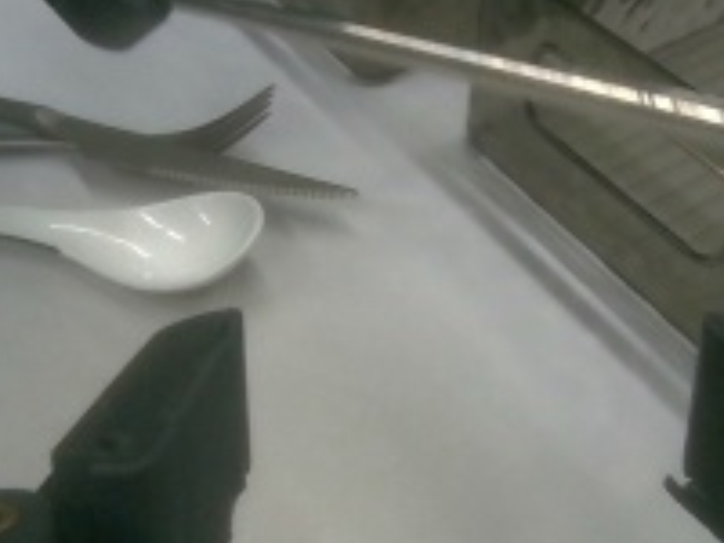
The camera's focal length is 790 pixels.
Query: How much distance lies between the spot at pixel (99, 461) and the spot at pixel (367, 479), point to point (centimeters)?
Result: Around 15.3 cm.
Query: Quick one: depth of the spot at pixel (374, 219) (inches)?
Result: Approximately 11.0 in.
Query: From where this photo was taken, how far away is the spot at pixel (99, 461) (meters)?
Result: I'd estimate 0.068 m.
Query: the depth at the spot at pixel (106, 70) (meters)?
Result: Estimated at 0.333 m.
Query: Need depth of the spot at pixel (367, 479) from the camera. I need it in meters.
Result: About 0.213 m.
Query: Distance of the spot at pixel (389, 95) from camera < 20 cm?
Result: no
